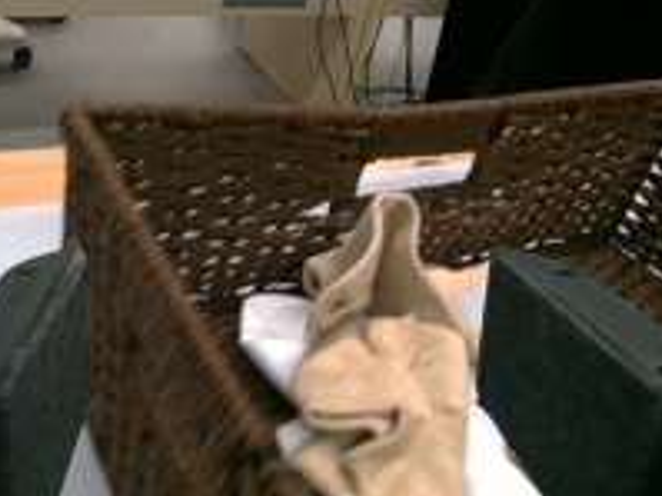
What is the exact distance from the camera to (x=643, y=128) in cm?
46.8

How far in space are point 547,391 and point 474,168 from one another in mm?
333

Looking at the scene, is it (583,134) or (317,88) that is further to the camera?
(317,88)

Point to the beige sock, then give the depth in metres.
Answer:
(377, 397), 0.289 metres

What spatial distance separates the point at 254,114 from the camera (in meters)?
0.316

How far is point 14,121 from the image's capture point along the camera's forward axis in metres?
1.626

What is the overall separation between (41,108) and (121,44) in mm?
488

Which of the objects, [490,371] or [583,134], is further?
[583,134]

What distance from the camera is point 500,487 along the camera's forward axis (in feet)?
0.943

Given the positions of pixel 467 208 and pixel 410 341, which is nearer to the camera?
pixel 410 341

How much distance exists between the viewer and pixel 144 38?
7.154ft

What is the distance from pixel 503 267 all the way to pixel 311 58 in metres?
1.908

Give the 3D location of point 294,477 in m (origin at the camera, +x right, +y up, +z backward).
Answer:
(-0.009, -0.052, -0.163)

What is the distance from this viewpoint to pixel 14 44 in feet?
5.876

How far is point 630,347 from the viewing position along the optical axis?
8.1 centimetres

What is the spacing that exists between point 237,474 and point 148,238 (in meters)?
0.079

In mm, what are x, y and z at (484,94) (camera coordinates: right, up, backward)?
(311, 321, -1593)

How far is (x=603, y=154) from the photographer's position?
0.463m
